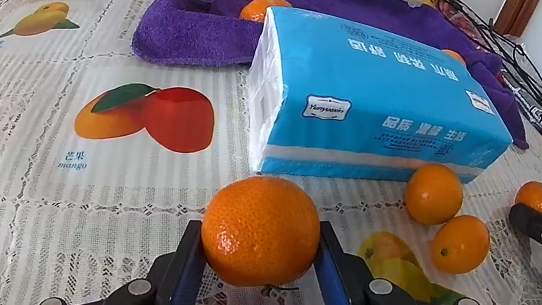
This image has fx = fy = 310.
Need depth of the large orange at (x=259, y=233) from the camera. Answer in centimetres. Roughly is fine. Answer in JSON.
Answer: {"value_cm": 9}
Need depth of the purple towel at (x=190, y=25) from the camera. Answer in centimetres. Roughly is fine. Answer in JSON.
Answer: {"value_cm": 18}
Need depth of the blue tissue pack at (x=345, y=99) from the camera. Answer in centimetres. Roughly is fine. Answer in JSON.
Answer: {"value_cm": 12}
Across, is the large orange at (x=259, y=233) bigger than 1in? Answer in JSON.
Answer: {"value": true}
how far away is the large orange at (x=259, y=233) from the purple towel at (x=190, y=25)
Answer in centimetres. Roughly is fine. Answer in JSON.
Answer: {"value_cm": 14}
